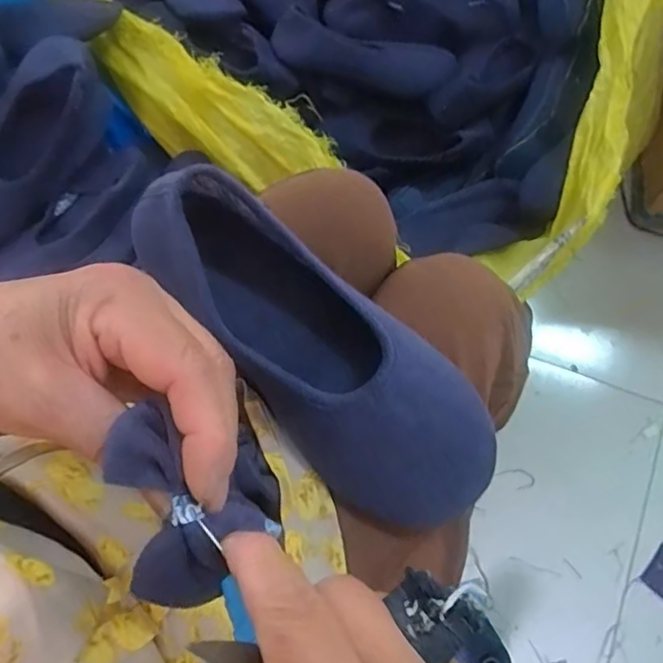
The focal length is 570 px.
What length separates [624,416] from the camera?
82.2 centimetres

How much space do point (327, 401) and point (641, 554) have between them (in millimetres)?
676

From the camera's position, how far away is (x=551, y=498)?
2.605ft

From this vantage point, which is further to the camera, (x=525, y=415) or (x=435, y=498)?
(x=525, y=415)

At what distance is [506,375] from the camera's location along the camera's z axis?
41.9 centimetres

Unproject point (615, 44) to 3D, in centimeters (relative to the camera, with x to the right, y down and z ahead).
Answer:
(34.1, -34.4, 68.4)

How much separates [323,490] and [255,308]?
0.115m

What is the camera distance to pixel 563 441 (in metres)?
0.814

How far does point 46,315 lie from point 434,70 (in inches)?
29.61

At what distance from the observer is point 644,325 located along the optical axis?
87.4 centimetres

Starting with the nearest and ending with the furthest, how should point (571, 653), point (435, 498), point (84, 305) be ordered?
point (84, 305) → point (435, 498) → point (571, 653)

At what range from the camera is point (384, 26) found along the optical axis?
836 millimetres

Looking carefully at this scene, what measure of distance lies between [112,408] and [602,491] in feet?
2.514

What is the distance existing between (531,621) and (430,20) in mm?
840

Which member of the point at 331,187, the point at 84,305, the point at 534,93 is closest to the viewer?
the point at 84,305

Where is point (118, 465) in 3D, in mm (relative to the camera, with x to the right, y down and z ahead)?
(-73, 46, 194)

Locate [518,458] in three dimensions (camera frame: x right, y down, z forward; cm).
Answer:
(26.7, 18.1, 81.1)

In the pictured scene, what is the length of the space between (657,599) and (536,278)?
18.39 inches

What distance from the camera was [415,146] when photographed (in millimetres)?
844

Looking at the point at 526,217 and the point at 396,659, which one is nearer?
the point at 396,659

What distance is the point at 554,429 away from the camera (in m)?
0.821

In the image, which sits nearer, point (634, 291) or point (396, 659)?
point (396, 659)

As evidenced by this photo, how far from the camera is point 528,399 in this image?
838mm
